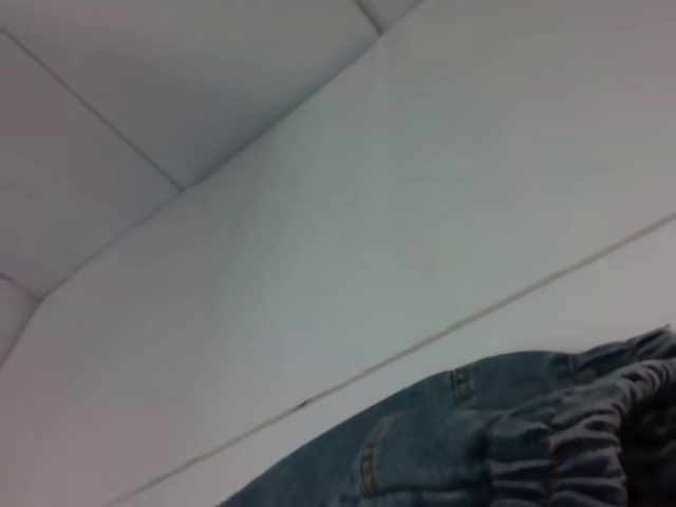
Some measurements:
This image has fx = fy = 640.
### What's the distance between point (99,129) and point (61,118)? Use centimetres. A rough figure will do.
~5 centimetres

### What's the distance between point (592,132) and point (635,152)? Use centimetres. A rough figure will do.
~5 centimetres

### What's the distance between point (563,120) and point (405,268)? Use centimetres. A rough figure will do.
~15 centimetres

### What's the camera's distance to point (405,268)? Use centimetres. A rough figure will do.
~45 centimetres

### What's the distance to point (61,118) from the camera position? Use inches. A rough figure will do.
~36 inches

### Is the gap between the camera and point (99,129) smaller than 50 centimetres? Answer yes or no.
No

